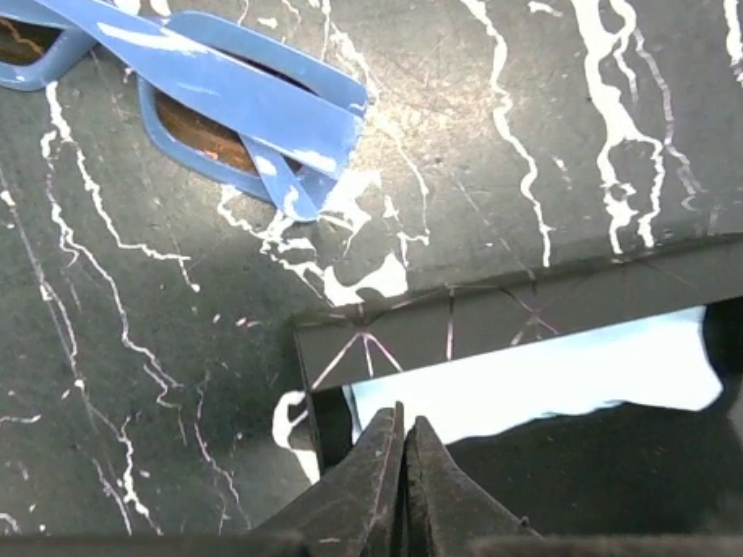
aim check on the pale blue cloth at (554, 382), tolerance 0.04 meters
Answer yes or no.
No

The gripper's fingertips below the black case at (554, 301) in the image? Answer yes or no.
Yes

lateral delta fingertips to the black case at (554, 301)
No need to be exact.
4 centimeters right

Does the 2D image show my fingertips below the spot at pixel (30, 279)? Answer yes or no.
Yes

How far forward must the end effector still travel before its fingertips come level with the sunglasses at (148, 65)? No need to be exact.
8 centimeters

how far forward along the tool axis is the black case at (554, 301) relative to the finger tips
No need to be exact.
5 centimeters

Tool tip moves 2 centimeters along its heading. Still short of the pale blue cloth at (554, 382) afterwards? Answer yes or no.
Yes

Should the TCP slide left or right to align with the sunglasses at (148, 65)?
Left

